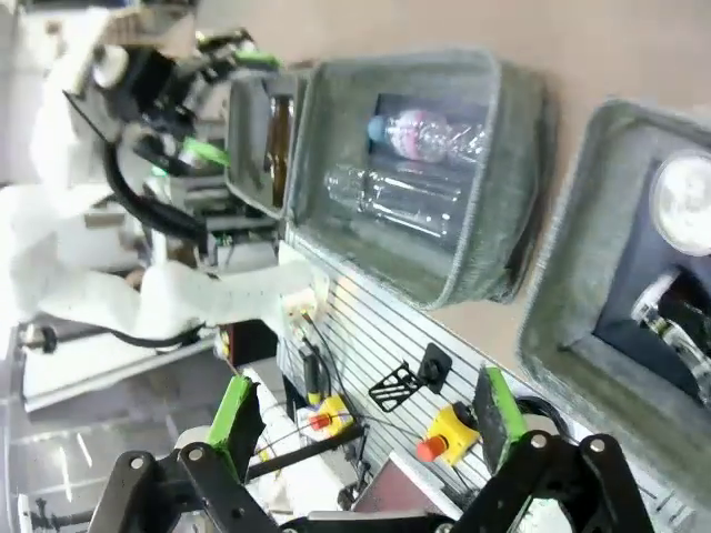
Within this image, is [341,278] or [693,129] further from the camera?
[341,278]

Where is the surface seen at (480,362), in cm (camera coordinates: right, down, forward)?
(19.2, 13.6, 59.9)

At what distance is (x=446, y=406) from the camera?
2.202 feet

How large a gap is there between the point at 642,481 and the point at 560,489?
0.487 m

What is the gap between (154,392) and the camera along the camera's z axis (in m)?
3.253

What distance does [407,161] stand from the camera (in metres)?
0.467

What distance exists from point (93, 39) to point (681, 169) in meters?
0.466

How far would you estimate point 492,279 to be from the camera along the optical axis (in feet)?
1.088

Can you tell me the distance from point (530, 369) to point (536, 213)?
0.149m

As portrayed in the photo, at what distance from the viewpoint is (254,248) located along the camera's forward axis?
248.4 cm

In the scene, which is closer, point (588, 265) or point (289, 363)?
point (588, 265)

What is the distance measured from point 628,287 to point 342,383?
735 mm

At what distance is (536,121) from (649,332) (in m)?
0.199

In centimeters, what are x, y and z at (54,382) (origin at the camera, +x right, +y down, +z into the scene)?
(-243.6, 86.5, 253.0)

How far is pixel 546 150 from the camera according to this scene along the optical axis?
1.033 feet

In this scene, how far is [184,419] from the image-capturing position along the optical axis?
10.562 feet

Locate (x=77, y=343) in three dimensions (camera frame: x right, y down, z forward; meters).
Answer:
(-2.392, 0.584, 2.839)

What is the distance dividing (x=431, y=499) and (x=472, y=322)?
0.420 metres

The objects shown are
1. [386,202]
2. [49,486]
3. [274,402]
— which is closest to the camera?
[386,202]

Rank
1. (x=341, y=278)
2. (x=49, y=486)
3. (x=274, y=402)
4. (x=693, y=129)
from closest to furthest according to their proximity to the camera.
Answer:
(x=693, y=129) < (x=341, y=278) < (x=274, y=402) < (x=49, y=486)

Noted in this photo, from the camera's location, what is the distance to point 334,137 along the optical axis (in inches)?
20.08

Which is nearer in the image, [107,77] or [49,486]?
[107,77]

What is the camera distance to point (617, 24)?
0.805ft
